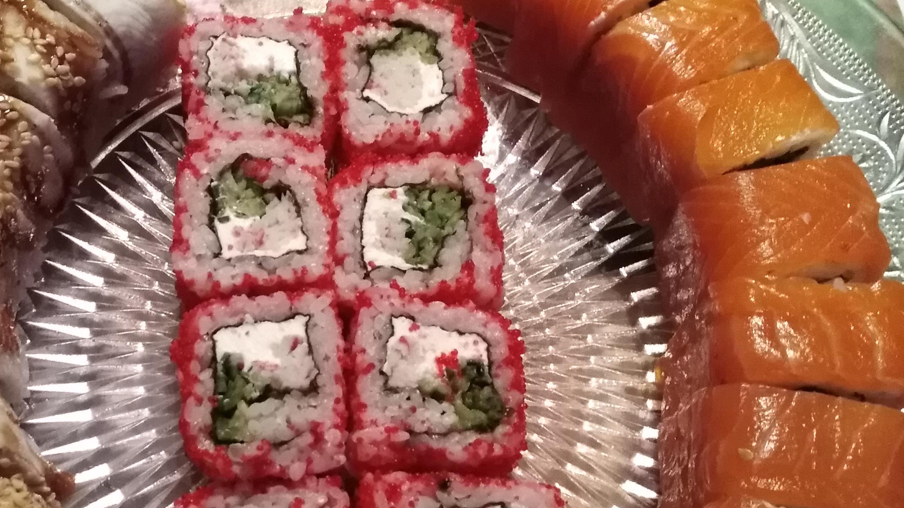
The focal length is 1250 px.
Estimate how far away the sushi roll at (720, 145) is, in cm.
28.8
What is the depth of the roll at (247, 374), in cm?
27.4
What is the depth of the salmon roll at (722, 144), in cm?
28.8
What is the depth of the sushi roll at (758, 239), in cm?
28.7
